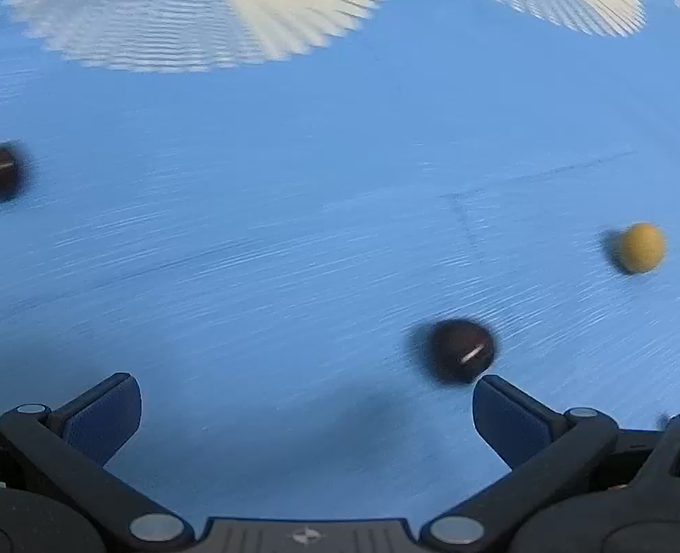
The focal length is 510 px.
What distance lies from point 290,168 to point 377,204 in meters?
0.044

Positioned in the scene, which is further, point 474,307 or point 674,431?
point 474,307

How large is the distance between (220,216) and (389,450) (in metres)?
0.121

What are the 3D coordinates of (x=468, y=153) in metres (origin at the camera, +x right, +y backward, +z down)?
(0.069, -0.261, -0.065)

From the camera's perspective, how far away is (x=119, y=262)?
0.201 metres

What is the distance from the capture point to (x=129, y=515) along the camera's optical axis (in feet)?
0.202

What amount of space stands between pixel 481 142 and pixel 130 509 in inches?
9.98

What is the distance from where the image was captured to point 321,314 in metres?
0.206

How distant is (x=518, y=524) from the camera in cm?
6.3

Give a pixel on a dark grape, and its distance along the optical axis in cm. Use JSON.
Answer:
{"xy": [460, 350], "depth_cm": 19.5}

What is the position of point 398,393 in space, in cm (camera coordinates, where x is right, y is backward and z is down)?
(2.3, -19.6, 4.6)

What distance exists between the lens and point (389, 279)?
21.9 cm

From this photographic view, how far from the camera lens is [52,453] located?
0.241 ft

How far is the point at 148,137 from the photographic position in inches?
9.13

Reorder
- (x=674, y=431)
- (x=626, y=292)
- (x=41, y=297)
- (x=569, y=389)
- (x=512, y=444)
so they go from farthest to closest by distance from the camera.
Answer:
(x=626, y=292)
(x=569, y=389)
(x=41, y=297)
(x=512, y=444)
(x=674, y=431)

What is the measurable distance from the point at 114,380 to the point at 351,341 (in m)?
0.104

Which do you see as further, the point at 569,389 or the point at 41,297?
the point at 569,389

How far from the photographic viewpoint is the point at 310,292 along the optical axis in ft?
0.689
